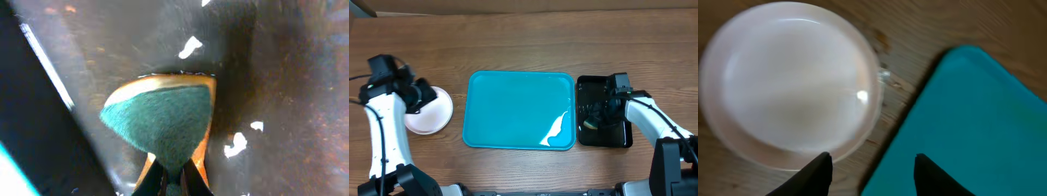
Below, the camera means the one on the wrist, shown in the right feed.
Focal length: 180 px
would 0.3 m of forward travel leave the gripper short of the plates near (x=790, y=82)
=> no
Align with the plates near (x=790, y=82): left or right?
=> left
